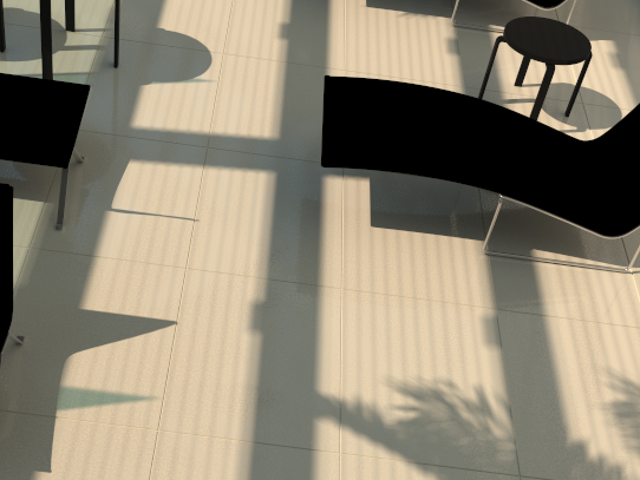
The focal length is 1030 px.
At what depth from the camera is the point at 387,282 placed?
555 centimetres

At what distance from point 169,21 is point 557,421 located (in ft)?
13.3

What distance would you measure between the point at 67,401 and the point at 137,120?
234 cm

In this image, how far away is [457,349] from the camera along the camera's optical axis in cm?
521

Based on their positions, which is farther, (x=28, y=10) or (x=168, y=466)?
(x=28, y=10)

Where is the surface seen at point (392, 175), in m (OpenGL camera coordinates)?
(0.43, 0.38, -6.35)

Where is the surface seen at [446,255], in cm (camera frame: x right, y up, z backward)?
(70, -9, -581)

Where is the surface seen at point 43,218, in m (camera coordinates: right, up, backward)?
(-1.48, 0.12, -5.51)

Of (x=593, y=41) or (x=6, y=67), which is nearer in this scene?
(x=6, y=67)

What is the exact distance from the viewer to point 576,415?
4979 mm

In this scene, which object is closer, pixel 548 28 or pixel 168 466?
pixel 168 466

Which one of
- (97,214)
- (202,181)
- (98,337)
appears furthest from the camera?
(202,181)

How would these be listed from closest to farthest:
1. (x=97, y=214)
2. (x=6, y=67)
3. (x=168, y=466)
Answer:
(x=168, y=466) < (x=97, y=214) < (x=6, y=67)

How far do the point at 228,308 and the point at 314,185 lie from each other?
1.23 metres

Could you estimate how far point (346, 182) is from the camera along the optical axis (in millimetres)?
6212

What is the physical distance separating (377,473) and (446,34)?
4242mm

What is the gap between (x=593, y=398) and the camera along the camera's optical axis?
16.7ft

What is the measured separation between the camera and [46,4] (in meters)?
6.18

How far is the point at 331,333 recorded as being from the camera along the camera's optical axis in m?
5.16

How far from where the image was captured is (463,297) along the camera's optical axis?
18.2 feet

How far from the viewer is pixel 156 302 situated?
5137 mm

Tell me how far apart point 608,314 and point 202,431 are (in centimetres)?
238

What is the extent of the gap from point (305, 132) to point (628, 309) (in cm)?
222
